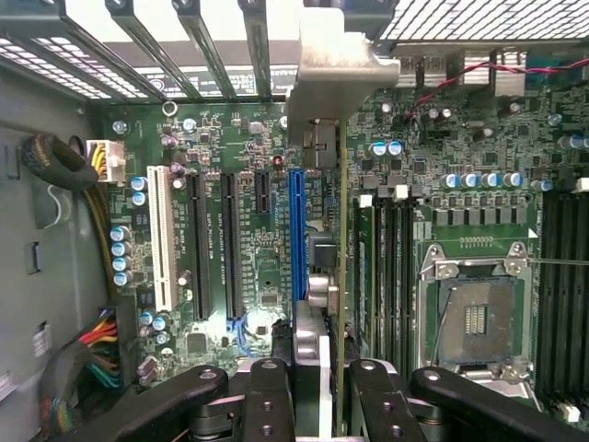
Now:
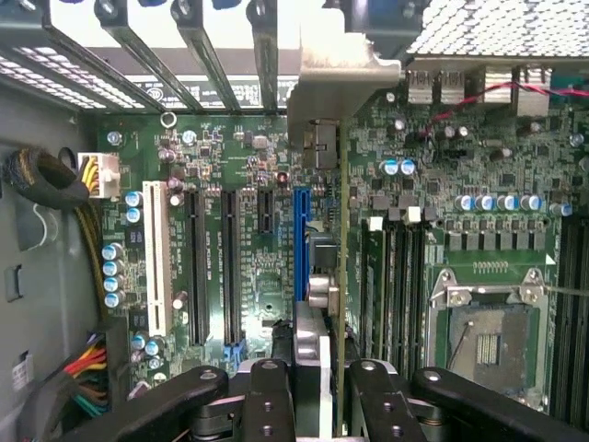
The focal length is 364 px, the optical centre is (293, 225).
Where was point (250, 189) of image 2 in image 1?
[248, 172]
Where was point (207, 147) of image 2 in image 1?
[206, 134]
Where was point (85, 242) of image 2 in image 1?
[94, 225]
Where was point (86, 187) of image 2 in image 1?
[95, 171]
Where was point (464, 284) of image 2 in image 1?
[451, 258]
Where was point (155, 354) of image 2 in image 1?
[162, 330]
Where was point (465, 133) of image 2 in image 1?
[448, 114]
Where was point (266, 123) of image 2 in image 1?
[261, 110]
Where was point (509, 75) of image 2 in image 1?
[487, 58]
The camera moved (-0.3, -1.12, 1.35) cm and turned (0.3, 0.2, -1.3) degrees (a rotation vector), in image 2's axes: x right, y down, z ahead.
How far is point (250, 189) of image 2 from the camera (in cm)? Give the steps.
Same point in image 1: (248, 172)
Lens distortion: small
With the camera's turn undone = (248, 172) rotated by (-0.3, -0.2, 1.3) degrees = (248, 173)
Disparity in y = 173 − 189 = -16 px
Pixels from centre = 173 − 225 = -52 px
Depth = (focal length × move down − pixels from centre × move ahead) / disparity = (364 × (-1.12) − (-52) × 1.35) / (-16) = (-407.68 − (-70.2)) / (-16) = -337.48 / (-16) = 21.1 cm
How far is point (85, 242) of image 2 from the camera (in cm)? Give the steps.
Same point in image 1: (94, 225)
Lens distortion: small
With the camera's turn undone = (94, 225) rotated by (-0.3, -0.2, 1.3) degrees = (92, 222)
Disparity in y = 222 − 242 = -20 px
Pixels from centre = 222 − 225 = -3 px
Depth = (focal length × move down − pixels from centre × move ahead) / disparity = (364 × (-1.12) − (-3) × 1.35) / (-20) = (-407.68 − (-4.05)) / (-20) = -403.63 / (-20) = 20.2 cm
